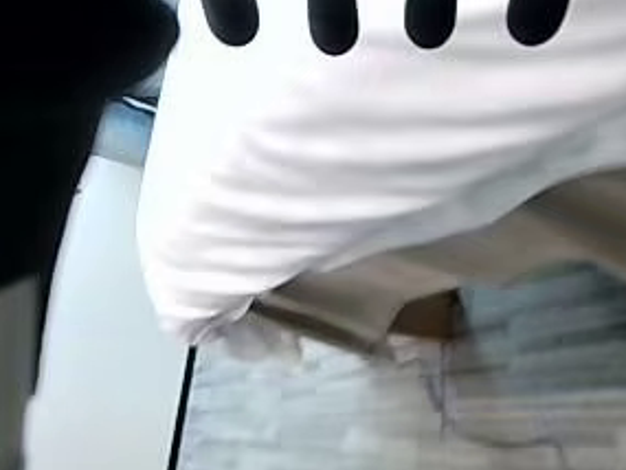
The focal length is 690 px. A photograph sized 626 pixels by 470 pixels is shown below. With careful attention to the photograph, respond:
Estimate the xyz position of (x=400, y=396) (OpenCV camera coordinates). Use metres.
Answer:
(0.158, 0.287, 1.283)

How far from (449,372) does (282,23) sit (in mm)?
893

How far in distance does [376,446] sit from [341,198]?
1.00 metres

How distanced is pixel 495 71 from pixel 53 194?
0.25m

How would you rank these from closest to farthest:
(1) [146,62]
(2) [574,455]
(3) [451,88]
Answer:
1. (1) [146,62]
2. (3) [451,88]
3. (2) [574,455]

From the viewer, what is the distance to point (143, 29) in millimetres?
68

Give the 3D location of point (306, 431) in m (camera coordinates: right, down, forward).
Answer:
(-0.015, 0.460, 1.697)

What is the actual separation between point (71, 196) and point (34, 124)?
0.64 inches

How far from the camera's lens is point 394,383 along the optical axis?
1.32m

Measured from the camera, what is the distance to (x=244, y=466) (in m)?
2.12

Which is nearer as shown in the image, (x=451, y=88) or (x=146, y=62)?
(x=146, y=62)

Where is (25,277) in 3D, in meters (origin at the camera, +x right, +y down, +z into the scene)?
(-0.032, 0.005, 0.079)

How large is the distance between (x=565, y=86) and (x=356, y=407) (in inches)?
48.70

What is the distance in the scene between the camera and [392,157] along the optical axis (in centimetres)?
37.8

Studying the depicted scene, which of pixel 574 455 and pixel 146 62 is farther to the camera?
pixel 574 455

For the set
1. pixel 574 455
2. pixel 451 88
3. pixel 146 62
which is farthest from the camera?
pixel 574 455

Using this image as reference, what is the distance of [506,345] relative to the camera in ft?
3.38

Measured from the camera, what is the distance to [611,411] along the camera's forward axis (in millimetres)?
842

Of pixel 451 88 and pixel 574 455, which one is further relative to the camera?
pixel 574 455

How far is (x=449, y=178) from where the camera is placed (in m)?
0.38

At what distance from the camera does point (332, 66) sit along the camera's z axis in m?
0.34

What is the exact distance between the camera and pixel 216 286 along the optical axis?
691 millimetres

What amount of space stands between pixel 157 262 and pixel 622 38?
0.54 m
